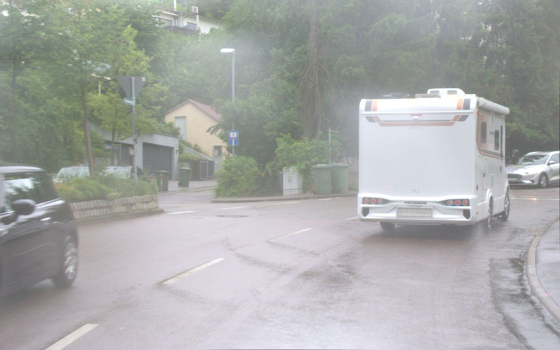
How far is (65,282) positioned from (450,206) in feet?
27.1

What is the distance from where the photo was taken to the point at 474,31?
139ft

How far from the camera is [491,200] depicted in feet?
59.7

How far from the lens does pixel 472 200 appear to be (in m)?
17.3

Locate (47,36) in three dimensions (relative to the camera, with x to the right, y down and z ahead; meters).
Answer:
(-4.60, -2.67, 19.93)

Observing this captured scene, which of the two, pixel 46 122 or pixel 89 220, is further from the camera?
pixel 46 122

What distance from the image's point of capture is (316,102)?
3816 centimetres

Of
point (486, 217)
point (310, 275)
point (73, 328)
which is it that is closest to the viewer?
point (73, 328)

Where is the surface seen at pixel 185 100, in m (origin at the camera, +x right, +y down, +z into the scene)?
(-7.14, -5.45, 77.04)

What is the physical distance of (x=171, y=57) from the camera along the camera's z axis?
253 ft

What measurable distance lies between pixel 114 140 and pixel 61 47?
3483 cm

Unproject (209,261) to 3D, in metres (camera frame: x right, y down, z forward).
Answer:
(-1.00, 1.31, 14.52)

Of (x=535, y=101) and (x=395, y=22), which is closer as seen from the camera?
(x=395, y=22)

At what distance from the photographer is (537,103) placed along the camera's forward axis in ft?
154

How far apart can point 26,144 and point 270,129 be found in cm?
996

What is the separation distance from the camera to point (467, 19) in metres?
42.6

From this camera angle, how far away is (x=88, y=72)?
2448 cm

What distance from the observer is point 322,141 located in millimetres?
36532

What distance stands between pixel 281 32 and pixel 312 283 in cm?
4591

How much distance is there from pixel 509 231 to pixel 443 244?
3.25 metres

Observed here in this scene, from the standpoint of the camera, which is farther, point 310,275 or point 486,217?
point 486,217

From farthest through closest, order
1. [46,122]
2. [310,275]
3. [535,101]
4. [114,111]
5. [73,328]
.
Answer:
[114,111] → [535,101] → [46,122] → [310,275] → [73,328]

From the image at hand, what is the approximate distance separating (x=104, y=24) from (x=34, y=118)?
1843cm
